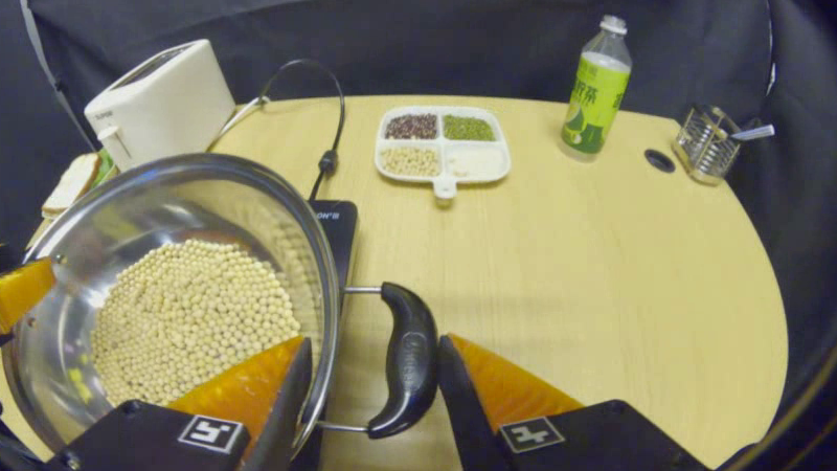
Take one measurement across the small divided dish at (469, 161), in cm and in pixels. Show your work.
True span ≈ 16.3 cm
Opposite edges: (375, 152), (509, 152)
Apparent span = 509 − 375 = 134 px
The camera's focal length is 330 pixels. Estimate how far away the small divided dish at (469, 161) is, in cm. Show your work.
Depth = focal length × true span / apparent span = 330 × 16.3 / 134 = 40.1 cm
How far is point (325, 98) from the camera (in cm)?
53.6
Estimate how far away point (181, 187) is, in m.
0.232
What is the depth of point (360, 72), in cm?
58.8
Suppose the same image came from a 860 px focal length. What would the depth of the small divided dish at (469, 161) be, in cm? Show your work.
Depth = focal length × true span / apparent span = 860 × 16.3 / 134 = 104.6 cm
